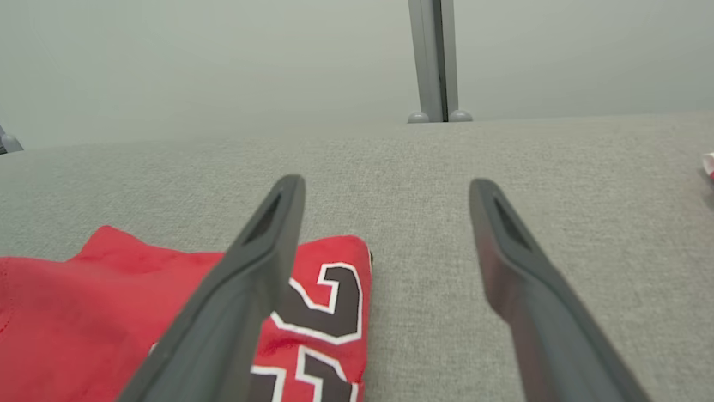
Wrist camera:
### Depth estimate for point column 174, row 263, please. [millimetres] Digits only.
256

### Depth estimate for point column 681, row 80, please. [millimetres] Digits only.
558

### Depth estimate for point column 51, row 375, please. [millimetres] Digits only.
183

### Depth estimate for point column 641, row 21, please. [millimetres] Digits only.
531

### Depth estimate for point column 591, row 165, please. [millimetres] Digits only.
289

